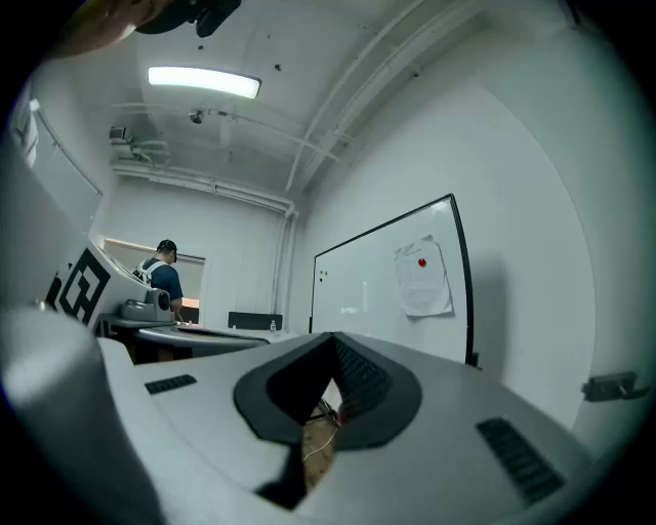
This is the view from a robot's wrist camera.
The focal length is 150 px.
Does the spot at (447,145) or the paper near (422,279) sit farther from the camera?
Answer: The spot at (447,145) is more distant.
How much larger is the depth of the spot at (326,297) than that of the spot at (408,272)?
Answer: Something like 21.5 in.
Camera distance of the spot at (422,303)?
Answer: It's 20.8 in away.
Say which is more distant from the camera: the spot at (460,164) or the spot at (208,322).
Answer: the spot at (208,322)
